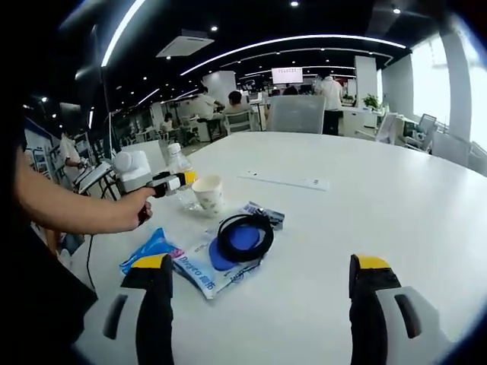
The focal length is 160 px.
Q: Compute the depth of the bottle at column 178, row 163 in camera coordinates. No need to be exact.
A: approx. 34 centimetres
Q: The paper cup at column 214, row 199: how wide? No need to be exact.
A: approx. 6 centimetres
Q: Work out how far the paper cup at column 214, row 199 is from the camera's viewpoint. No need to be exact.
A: approx. 35 centimetres
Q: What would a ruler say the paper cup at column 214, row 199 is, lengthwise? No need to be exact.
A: approx. 9 centimetres
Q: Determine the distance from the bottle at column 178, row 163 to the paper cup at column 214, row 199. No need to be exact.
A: approx. 12 centimetres
